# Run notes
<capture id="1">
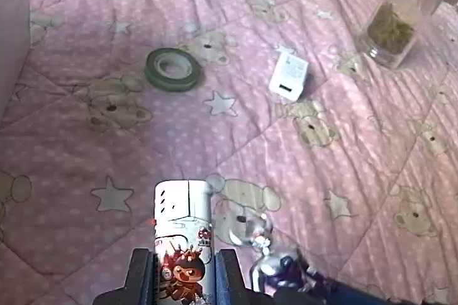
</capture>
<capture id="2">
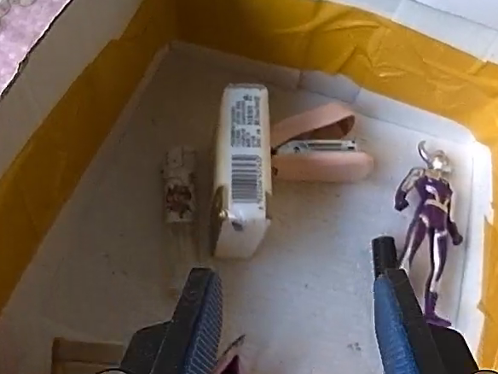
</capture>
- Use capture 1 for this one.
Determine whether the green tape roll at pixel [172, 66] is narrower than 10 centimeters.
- yes
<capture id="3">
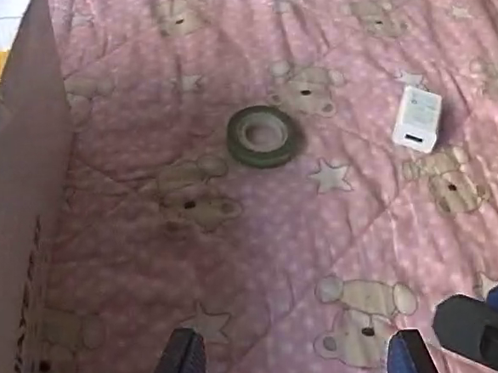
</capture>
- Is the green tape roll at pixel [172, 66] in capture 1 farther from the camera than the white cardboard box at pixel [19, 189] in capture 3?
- yes
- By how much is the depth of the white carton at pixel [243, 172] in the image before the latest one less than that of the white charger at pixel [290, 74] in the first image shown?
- 10.4 centimeters
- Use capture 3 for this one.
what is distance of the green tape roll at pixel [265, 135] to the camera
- roughly 35.0 centimeters
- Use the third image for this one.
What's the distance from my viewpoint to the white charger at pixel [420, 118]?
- roughly 35.6 centimeters
